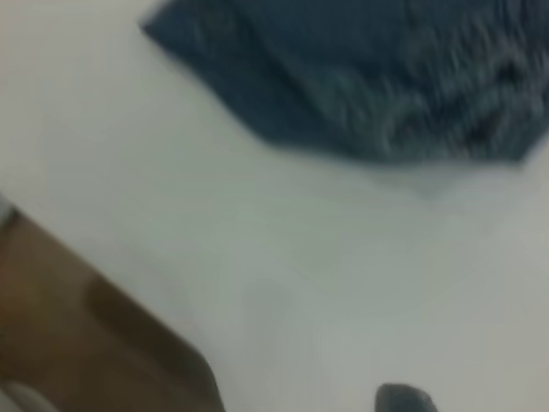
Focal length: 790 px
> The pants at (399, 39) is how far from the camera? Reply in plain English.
Depth: 20.1 inches.
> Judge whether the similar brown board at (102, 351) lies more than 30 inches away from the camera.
Nope.
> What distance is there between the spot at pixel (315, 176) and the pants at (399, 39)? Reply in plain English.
It's about 4.0 inches.
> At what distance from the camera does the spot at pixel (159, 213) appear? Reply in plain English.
Close to 20.5 inches.
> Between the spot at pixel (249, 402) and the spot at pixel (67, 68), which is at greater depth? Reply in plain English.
I think the spot at pixel (67, 68).
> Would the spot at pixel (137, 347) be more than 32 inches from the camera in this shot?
Nope.
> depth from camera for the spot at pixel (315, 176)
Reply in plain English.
I'd estimate 20.6 inches.
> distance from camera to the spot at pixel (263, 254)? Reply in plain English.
Maybe 20.1 inches.
